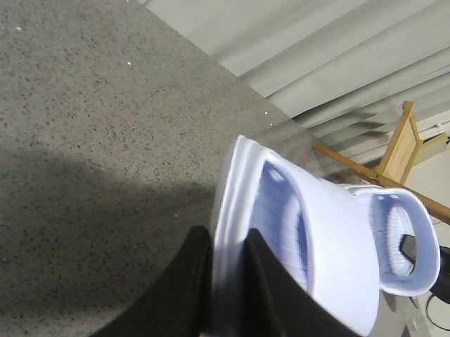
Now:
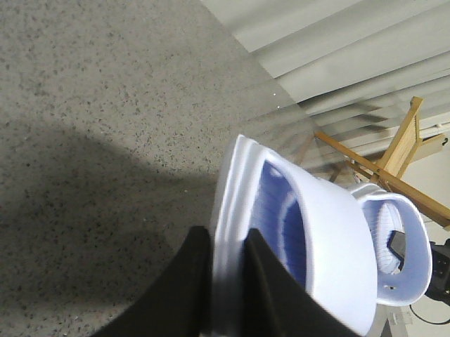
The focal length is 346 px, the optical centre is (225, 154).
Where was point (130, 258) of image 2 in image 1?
[123, 282]
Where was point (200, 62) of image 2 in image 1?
[185, 93]
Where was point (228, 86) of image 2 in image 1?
[216, 111]
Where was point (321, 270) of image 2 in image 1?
moved
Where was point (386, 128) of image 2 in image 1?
[385, 133]
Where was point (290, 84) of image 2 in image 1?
[282, 101]
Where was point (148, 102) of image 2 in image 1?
[135, 138]
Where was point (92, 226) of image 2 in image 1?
[85, 256]
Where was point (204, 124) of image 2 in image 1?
[193, 151]
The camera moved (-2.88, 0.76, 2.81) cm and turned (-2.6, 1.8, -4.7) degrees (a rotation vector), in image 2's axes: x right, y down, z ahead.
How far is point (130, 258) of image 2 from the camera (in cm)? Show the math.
In image 1: (123, 282)
Lens distortion: small
Corrected for the turn = (123, 282) rotated by (2.6, -1.8, 4.7) degrees = (103, 257)
Shift in x = 103 − 130 = -27 px
Pixels from centre = 103 − 225 = -122 px
Depth = (focal length × move right − pixels from centre × move ahead) / shift = (346 × (-2.88) − (-122) × 2.81) / (-27) = (-996.48 − (-342.82)) / (-27) = -653.66 / (-27) = 24.2 cm
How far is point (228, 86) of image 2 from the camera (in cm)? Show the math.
In image 1: (216, 111)
Lens distortion: small
Corrected for the turn = (216, 111) rotated by (2.6, -1.8, 4.7) degrees = (209, 94)
Shift in x = 209 − 228 = -19 px
Pixels from centre = 209 − 225 = -16 px
Depth = (focal length × move right − pixels from centre × move ahead) / shift = (346 × (-2.88) − (-16) × 2.81) / (-19) = (-996.48 − (-44.96)) / (-19) = -951.52 / (-19) = 50.1 cm
